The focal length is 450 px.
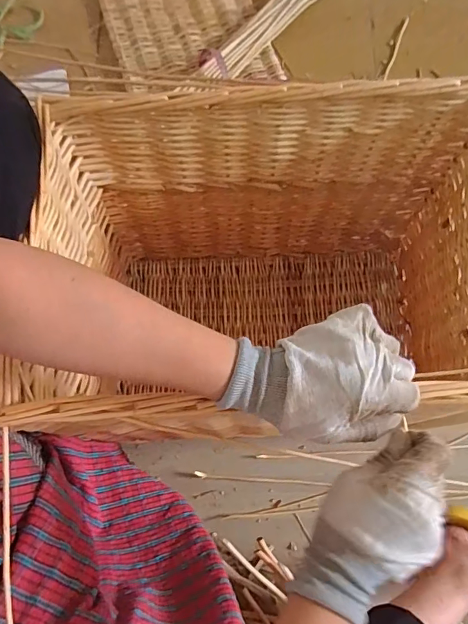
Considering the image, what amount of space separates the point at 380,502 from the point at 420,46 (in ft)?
3.472

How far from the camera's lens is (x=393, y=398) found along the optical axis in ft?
1.086

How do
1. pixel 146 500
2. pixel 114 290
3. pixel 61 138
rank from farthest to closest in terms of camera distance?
pixel 146 500 > pixel 61 138 > pixel 114 290

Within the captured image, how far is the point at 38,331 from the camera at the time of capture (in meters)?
0.312

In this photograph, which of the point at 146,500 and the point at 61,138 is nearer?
the point at 61,138

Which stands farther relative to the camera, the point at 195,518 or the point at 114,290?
the point at 195,518

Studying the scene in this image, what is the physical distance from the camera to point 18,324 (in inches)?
12.14

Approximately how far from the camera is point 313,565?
0.314 meters

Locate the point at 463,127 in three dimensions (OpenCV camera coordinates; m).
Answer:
(0.276, -0.213, 0.549)

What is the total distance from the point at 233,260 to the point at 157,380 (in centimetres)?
51.9

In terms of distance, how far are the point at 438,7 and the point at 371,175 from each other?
0.644 meters

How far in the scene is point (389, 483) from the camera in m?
0.311

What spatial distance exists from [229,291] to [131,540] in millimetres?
447

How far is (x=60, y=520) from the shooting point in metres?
0.427

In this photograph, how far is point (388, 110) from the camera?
52.0cm

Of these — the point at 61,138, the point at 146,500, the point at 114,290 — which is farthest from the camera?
the point at 146,500

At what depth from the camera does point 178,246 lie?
2.652 ft

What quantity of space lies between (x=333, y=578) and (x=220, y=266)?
0.609 meters

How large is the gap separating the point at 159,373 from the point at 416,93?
40.9 cm

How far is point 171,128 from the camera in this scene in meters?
0.546

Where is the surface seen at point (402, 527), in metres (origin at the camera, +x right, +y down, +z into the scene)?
(0.120, 0.155, 0.299)

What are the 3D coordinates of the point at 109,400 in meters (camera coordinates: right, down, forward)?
(-0.109, 0.083, 0.394)
